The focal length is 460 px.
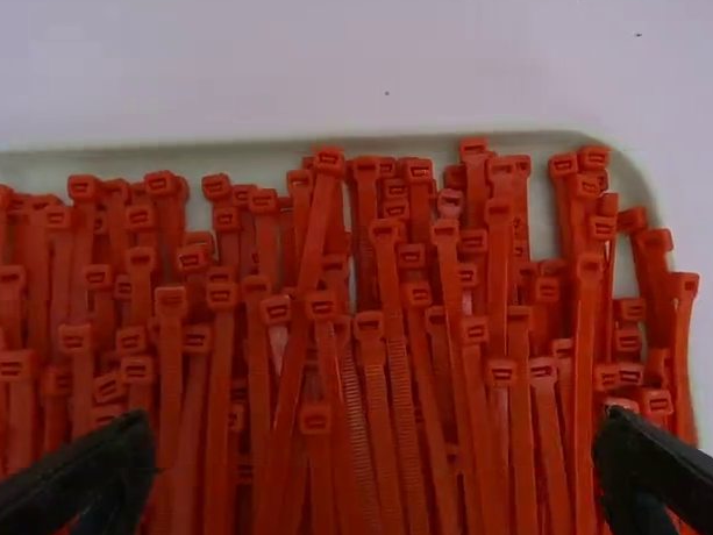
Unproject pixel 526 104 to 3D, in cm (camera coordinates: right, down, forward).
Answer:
(6.7, -6.4, 17.5)

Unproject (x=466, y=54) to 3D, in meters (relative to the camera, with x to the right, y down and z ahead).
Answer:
(0.044, -0.085, 0.179)

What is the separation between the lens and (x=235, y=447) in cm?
13.3

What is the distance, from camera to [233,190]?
159mm

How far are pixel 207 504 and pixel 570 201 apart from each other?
0.485ft

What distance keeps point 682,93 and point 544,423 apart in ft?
0.475

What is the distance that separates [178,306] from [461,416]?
9.0 cm

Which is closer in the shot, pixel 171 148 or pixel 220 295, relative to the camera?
pixel 220 295

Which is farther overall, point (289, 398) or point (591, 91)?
point (591, 91)

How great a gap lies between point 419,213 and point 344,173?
1.13 inches

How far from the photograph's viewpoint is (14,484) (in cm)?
6.6

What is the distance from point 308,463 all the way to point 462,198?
0.322ft

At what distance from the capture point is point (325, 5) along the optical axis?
0.183 meters

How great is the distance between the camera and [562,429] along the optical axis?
0.137 meters

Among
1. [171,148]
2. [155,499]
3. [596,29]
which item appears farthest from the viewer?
[596,29]

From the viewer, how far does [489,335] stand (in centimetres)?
13.9

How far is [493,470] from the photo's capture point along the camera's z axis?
0.434ft

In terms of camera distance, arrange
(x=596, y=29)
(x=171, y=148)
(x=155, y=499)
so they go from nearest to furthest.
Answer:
(x=155, y=499) < (x=171, y=148) < (x=596, y=29)

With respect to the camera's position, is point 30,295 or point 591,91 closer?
point 30,295

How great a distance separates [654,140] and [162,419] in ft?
0.658

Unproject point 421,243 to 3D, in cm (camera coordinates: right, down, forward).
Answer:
(2.2, -0.8, 15.1)

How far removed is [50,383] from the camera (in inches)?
5.23

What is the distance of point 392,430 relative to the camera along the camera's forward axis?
136 millimetres
